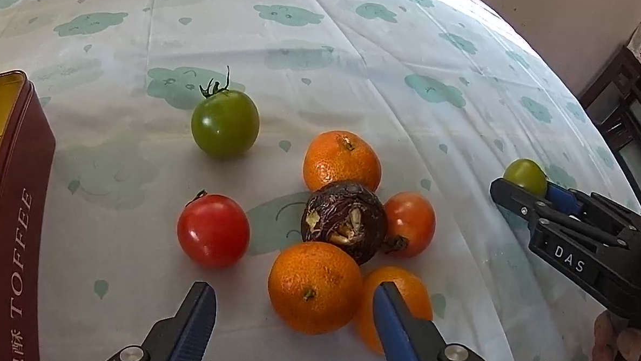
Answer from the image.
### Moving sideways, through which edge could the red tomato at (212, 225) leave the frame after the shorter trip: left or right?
left

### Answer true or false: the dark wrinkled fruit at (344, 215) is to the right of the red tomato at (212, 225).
true

